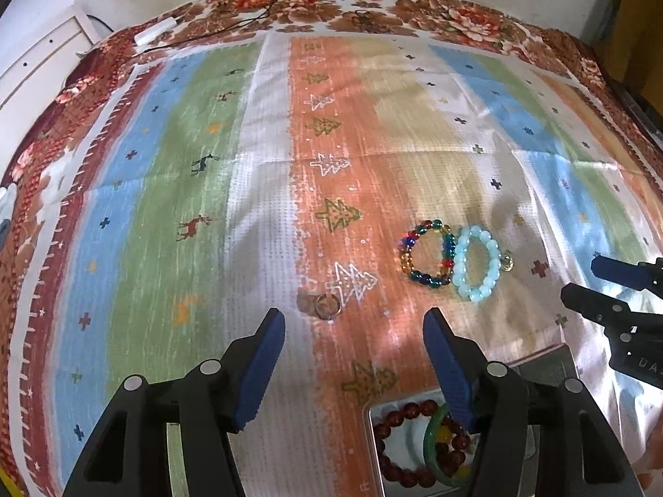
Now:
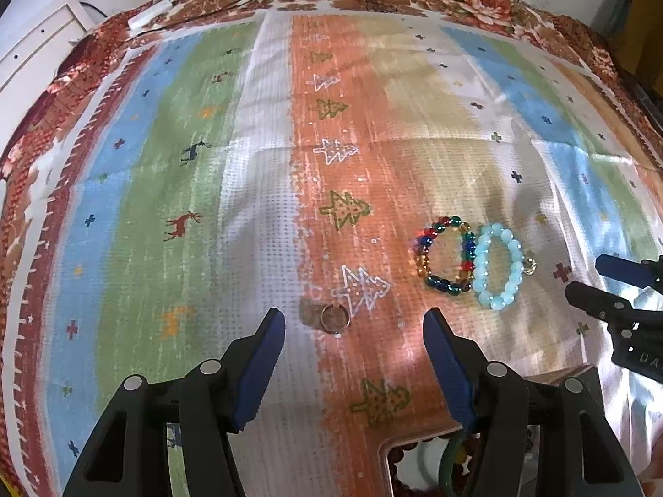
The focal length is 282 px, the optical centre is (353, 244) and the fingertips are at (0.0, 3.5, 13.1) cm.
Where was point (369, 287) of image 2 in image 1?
[359, 281]
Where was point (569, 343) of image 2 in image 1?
[548, 332]
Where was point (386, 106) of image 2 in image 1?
[375, 123]
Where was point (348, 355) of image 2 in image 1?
[340, 339]
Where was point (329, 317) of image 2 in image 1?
[323, 306]
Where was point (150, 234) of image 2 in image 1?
[164, 234]
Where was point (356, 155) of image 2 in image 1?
[348, 168]
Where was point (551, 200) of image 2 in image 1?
[530, 204]
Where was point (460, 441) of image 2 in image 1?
[441, 417]
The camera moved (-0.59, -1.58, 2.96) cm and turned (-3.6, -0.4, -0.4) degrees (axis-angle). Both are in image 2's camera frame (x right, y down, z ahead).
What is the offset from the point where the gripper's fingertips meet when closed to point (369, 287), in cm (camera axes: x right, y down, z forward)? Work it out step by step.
In image 1: (359, 281)
Lens distortion: small
Corrected for the turn = (359, 281) rotated by (3.6, 0.4, 0.4) degrees = (361, 263)
Parallax in y = 263 − 287 = -24 px
Pixels from centre = 263 − 244 = 19 px
Depth = (focal length × move down − pixels from centre × move ahead) ÷ parallax = (282 × (-1.58) − 19 × 2.96) ÷ (-24) = (-445.56 − 56.24) ÷ (-24) = -501.8 ÷ (-24) = 20.9 cm
Right of the camera = (x − centre x) × depth ÷ focal length = (369 − 353) × 20.9 ÷ 282 = 1.2 cm
Down from the camera = (y − centre y) × depth ÷ focal length = (287 − 244) × 20.9 ÷ 282 = 3.2 cm
Offset = (right, down, depth) − fingertips = (1.2, 3.2, 20.9) − (0.0, 3.5, 13.1) = (1.2, -0.3, 7.8) cm
Is that point where the fingertips would close? no
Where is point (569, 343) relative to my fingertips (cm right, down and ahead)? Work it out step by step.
In image 1: (548, 332)
Lens distortion: too large to triangulate
Estimated depth ≈ 18.0 cm
Right of the camera ≈ 18.8 cm
Down from the camera ≈ 8.5 cm
Offset = (right, down, depth) − fingertips = (18.8, 8.5, 18.0) − (0.0, 3.5, 13.1) = (18.8, 5.0, 4.9) cm
Is that point where the fingertips would close? no
